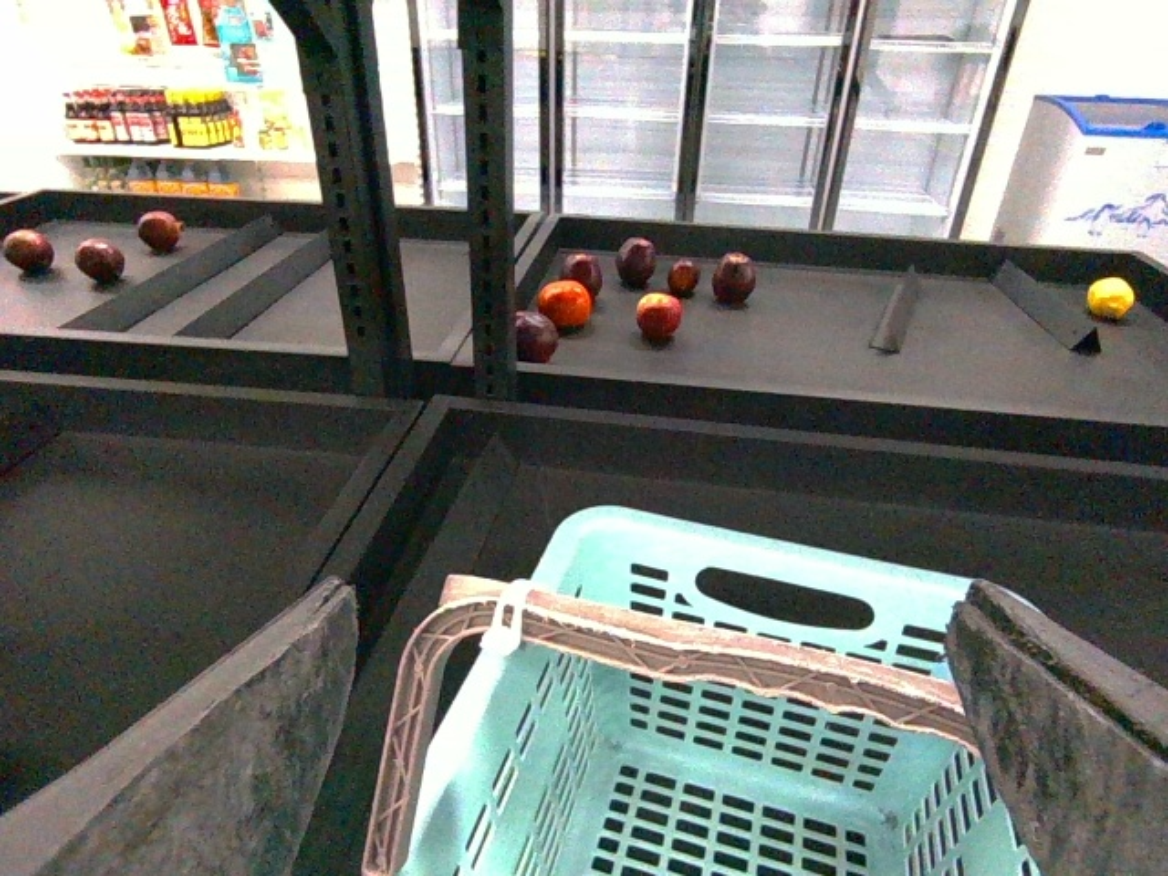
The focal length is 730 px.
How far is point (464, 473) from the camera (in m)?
0.835
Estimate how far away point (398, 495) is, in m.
0.718
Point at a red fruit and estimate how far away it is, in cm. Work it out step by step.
Pixel: (659, 311)
Edge pixels: (659, 292), (659, 342)
Size in pixels = 342 - 292 = 50 px
Physical size ~ 8.0 cm
Depth = focal length * physical size / size in pixels = 730 * 8.0 / 50 = 116.8 cm
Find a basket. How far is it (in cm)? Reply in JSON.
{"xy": [573, 765], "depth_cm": 47.8}
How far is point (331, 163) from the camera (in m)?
0.746
